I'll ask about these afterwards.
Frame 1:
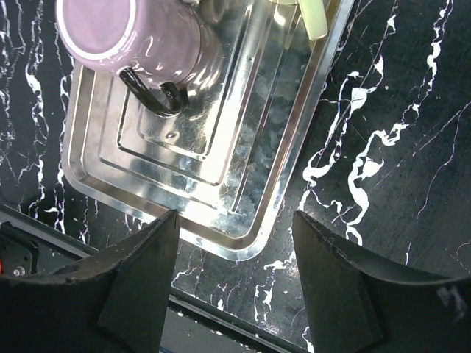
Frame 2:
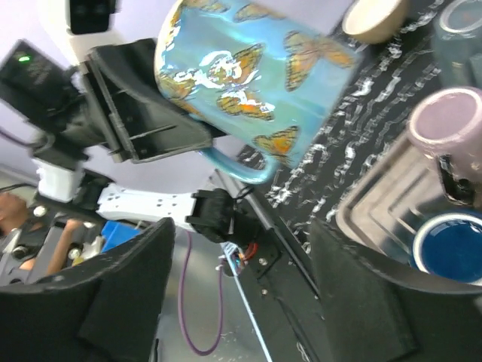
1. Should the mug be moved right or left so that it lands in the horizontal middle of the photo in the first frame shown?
Right.
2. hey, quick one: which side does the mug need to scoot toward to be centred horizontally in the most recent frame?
Left.
